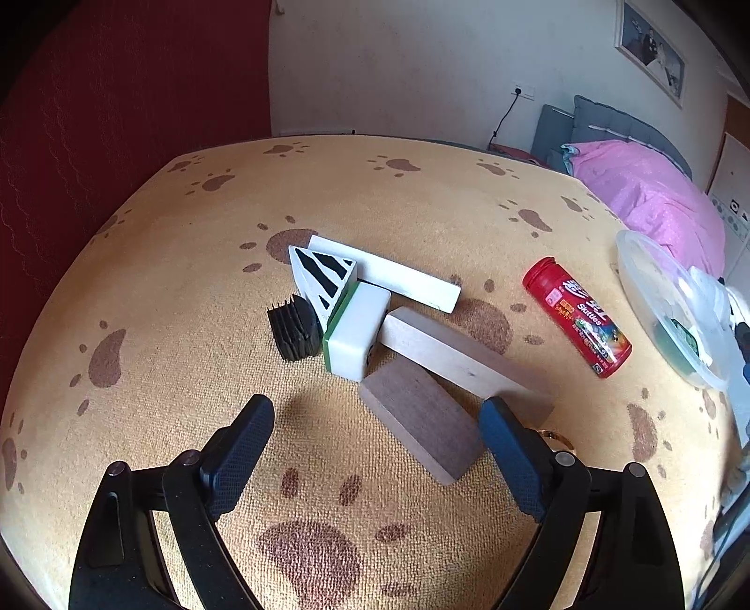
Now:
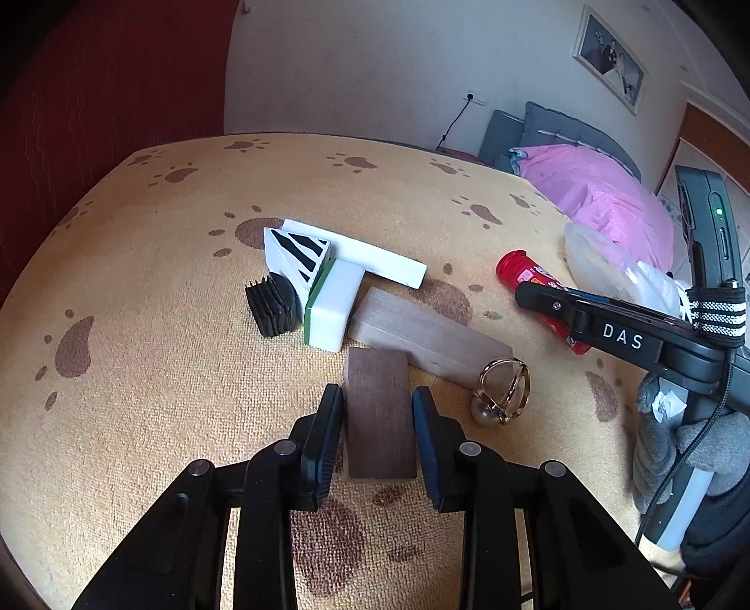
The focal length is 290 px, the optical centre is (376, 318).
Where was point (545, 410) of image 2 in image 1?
[577, 449]
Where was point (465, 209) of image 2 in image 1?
[513, 215]
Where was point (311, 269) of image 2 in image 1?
[331, 294]
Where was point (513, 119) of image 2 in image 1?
[563, 114]
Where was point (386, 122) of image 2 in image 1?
[435, 119]
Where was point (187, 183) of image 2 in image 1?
[223, 192]
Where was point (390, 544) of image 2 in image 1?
[386, 579]
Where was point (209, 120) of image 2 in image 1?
[256, 124]
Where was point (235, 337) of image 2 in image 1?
[257, 359]
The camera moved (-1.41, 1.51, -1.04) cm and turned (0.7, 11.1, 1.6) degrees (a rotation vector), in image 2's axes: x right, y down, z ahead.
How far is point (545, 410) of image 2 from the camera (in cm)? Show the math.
Match in image 1: (577, 449)
Lens distortion: too large to triangulate
Depth ≈ 14.3 cm
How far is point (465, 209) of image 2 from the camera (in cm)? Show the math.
Match in image 1: (513, 215)
Lens distortion: too large to triangulate
Depth ≈ 29.3 cm
